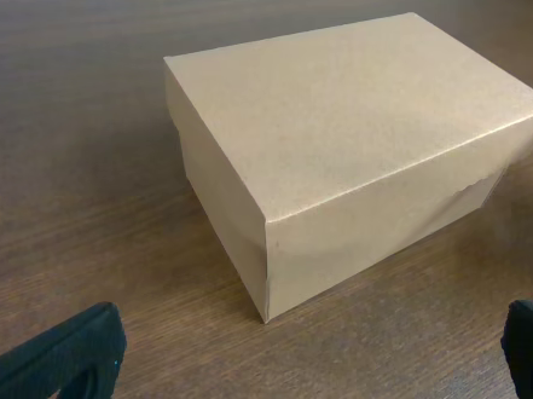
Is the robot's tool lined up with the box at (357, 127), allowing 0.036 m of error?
yep
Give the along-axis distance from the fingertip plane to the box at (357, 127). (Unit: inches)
about 4.7 in
